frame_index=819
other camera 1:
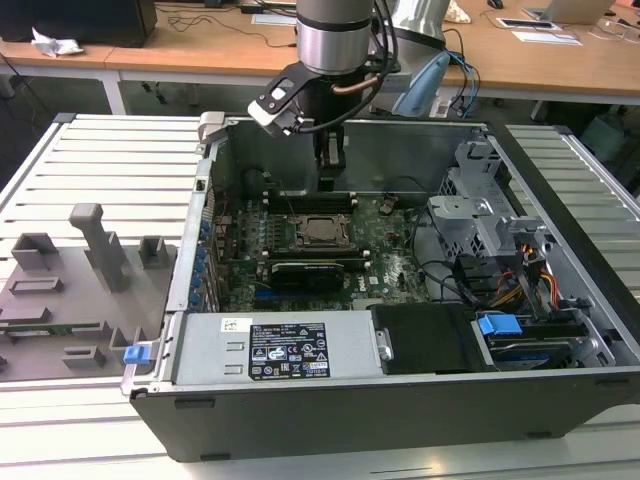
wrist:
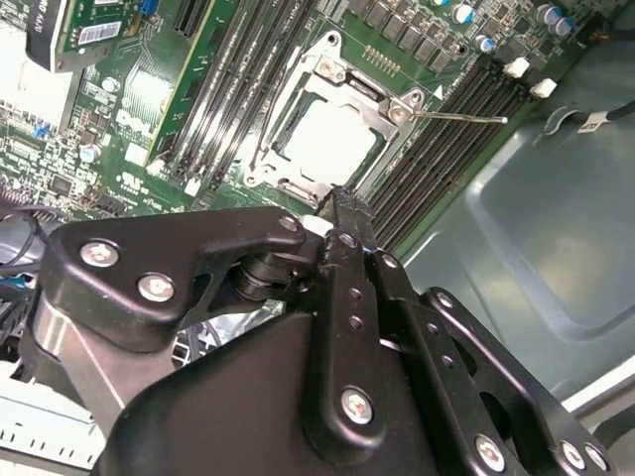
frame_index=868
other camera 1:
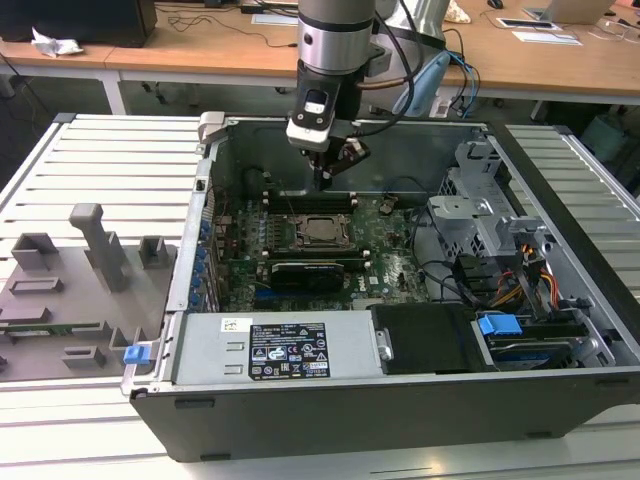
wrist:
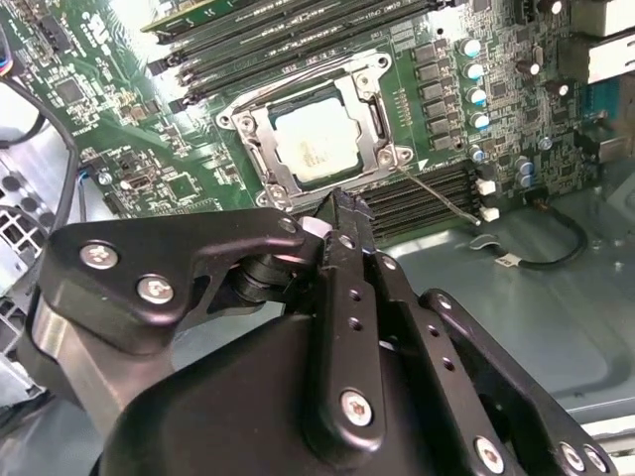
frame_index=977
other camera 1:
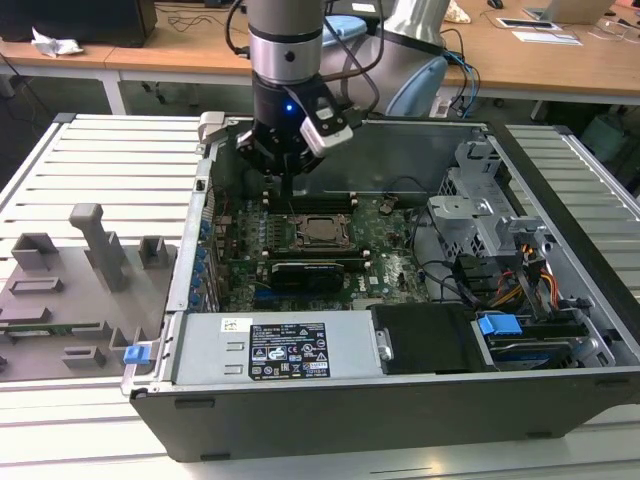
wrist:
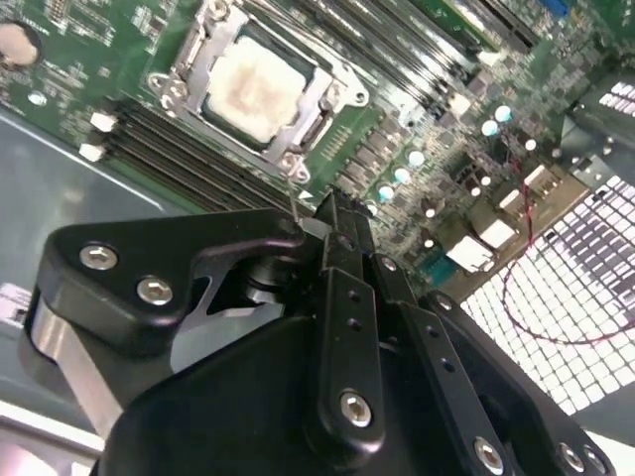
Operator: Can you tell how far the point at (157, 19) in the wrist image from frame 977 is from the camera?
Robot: About 19.3 cm.
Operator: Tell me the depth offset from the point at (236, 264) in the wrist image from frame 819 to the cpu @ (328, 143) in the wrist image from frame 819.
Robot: 11.9 cm behind.
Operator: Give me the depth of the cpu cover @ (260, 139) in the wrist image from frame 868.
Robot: 22.6 cm.
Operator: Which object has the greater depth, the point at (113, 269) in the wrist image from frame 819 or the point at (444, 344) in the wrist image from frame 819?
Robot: The point at (444, 344) in the wrist image from frame 819, I'd say.
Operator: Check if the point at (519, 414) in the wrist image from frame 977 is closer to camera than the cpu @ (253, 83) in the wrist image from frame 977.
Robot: Yep.
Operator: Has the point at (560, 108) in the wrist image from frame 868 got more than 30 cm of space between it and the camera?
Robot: Nope.
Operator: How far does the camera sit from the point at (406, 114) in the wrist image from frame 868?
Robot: 22.6 cm or so.
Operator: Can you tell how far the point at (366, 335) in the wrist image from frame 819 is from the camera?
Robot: About 8.0 cm.
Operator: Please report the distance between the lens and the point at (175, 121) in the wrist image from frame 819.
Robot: Maybe 20.7 cm.
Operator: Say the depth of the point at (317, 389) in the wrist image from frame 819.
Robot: It's roughly 6.4 cm from the lens.
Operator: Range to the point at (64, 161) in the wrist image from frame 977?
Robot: About 22.2 cm.
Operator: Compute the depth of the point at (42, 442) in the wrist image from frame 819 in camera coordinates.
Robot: Approximately 25.7 cm.
